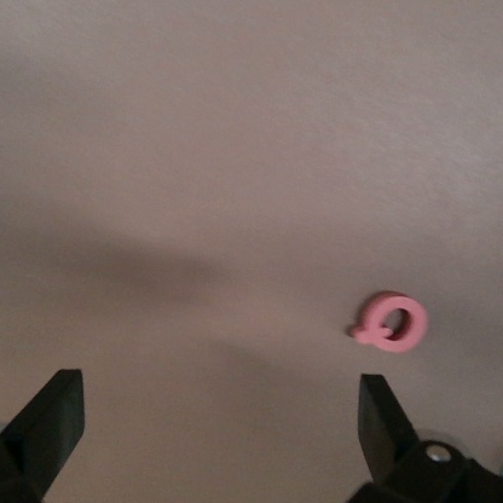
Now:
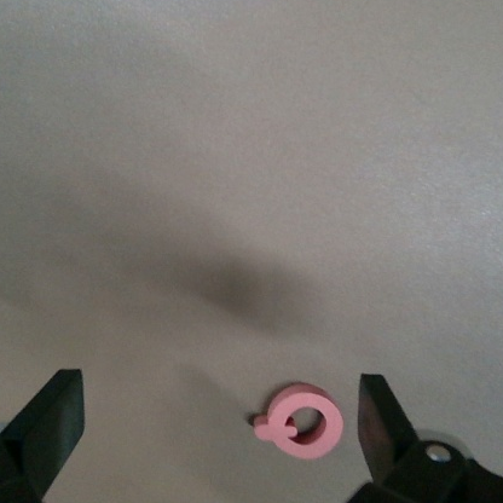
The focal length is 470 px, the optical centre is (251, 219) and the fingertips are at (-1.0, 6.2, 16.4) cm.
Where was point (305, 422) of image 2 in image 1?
[393, 324]
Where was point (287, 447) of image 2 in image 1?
[384, 345]
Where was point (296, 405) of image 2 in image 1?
[387, 309]
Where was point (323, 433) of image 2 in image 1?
[411, 327]
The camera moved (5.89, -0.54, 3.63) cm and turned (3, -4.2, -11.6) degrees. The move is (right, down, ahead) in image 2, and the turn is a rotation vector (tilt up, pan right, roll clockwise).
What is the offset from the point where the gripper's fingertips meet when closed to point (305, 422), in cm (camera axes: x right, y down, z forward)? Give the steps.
Same point in image 1: (393, 324)
Lens distortion: small
With the camera's turn undone = (393, 324) rotated by (-3, 4.2, 11.6) degrees = (406, 384)
Shift in x = 406 - 305 = 101 px
Pixels from centre = 406 - 251 = 155 px
Depth = (focal length * move right - pixels from centre * move ahead) / shift = (470 * 5.89 - 155 * 3.63) / 101 = (2768.3 - 562.65) / 101 = 2205.65 / 101 = 21.8 cm
Right of the camera = (x - centre x) * depth / focal length = (305 - 251) * 21.8 / 470 = 2.5 cm
Down from the camera = (y - centre y) * depth / focal length = (422 - 219) * 21.8 / 470 = 9.4 cm
Offset = (right, down, depth) - fingertips = (2.5, 9.4, 21.8) - (-1.0, 6.2, 16.4) = (3.5, 3.2, 5.4) cm
Would the fingertips close on that exact spot? no
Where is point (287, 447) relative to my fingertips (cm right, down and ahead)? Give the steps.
Same point in image 1: (384, 345)
Lens distortion: small
With the camera's turn undone = (384, 345) rotated by (-3, 4.2, 11.6) degrees = (392, 404)
Shift in x = 392 - 287 = 105 px
Pixels from centre = 392 - 251 = 141 px
Depth = (focal length * move right - pixels from centre * move ahead) / shift = (470 * 5.89 - 141 * 3.63) / 105 = (2768.3 - 511.83) / 105 = 2256.47 / 105 = 21.5 cm
Right of the camera = (x - centre x) * depth / focal length = (287 - 251) * 21.5 / 470 = 1.6 cm
Down from the camera = (y - centre y) * depth / focal length = (447 - 219) * 21.5 / 470 = 10.4 cm
Offset = (right, down, depth) - fingertips = (1.6, 10.4, 21.5) - (-1.0, 6.2, 16.4) = (2.6, 4.2, 5.1) cm
Would the fingertips close on that exact spot? no
